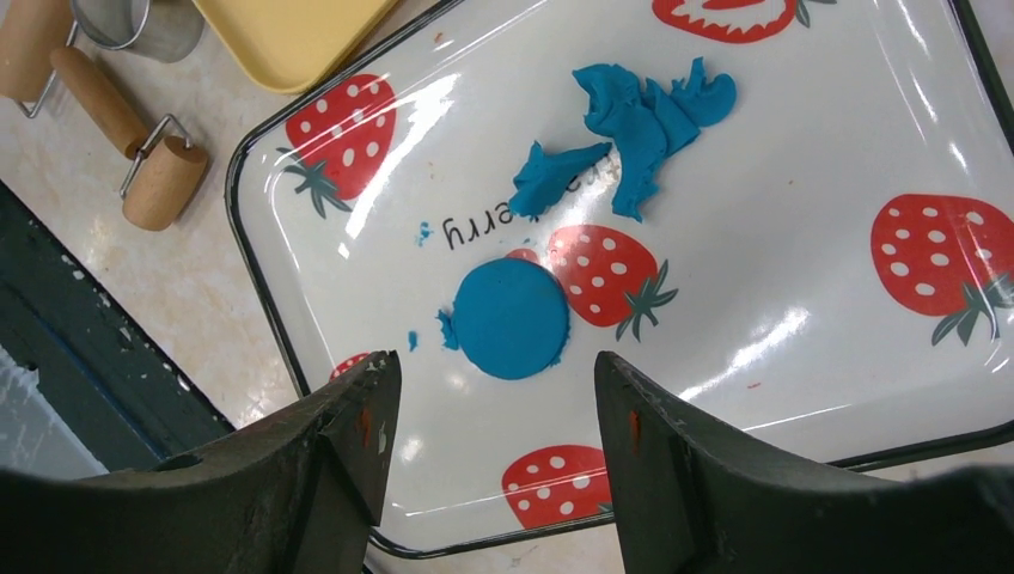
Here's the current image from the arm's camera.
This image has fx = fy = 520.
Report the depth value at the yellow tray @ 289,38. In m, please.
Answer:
Looking through the camera, the yellow tray @ 289,38 is about 0.295 meters away.
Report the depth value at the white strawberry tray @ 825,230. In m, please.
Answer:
Looking through the camera, the white strawberry tray @ 825,230 is about 0.217 meters away.
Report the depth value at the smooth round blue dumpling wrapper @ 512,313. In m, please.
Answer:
Looking through the camera, the smooth round blue dumpling wrapper @ 512,313 is about 0.268 meters away.
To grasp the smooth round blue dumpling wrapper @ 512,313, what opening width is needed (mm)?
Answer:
Side to side, the width of the smooth round blue dumpling wrapper @ 512,313 is about 64 millimeters.
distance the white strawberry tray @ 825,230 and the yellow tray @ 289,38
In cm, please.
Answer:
A string stretched from the white strawberry tray @ 825,230 to the yellow tray @ 289,38 would measure 29.6 centimeters.
